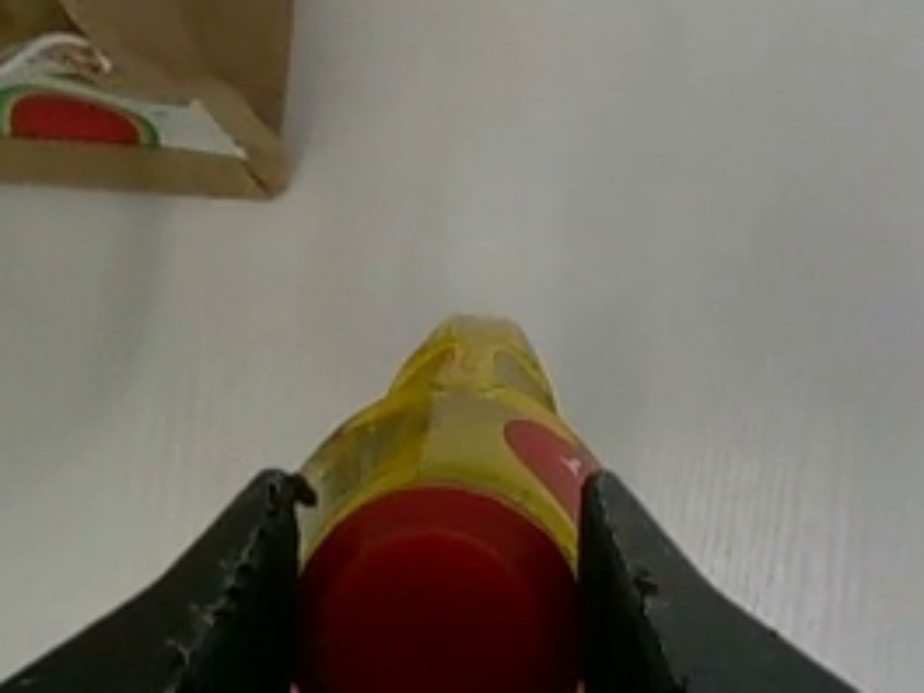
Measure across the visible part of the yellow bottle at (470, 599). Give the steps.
Physical span: about 2.5 cm
Endpoints: (302, 596), (575, 602)
Span in the image = sqrt((575 - 302)^2 + (602 - 596)^2) = 273 px
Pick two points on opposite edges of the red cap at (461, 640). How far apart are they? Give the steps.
Physical span: about 2.5 cm
Endpoints: (299, 640), (575, 640)
Span in the image = 575 - 299 = 276 px
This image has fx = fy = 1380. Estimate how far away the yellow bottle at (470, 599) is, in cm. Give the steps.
Depth = focal length * physical span / span in the image = 1380 * 2.5 / 273 = 12.6 cm
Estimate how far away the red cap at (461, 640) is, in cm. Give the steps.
Depth = focal length * physical span / span in the image = 1380 * 2.5 / 276 = 12.5 cm
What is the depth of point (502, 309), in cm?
39.8
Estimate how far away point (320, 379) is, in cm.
39.5
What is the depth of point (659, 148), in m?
0.402
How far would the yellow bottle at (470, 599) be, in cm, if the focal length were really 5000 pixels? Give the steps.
Depth = focal length * physical span / span in the image = 5000 * 2.5 / 273 = 45.8 cm
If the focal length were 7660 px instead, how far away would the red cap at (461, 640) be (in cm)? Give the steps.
Depth = focal length * physical span / span in the image = 7660 * 2.5 / 276 = 69.4 cm
